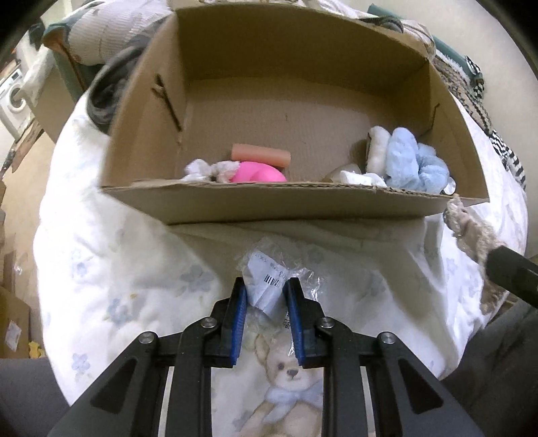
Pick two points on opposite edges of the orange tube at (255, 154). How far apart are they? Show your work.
True span ≈ 5.1 cm
Edge pixels: (231, 151), (290, 160)
Span in pixels = √((290 − 231)² + (160 − 151)²) = 60 px
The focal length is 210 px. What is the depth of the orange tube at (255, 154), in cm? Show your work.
Depth = focal length × true span ÷ span in pixels = 210 × 5.1 ÷ 60 = 17.9 cm
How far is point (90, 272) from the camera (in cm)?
13.0
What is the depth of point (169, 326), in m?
0.126
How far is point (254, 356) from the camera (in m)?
0.126
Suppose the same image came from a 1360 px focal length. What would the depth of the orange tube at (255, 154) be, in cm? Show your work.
Depth = focal length × true span ÷ span in pixels = 1360 × 5.1 ÷ 60 = 115.6 cm
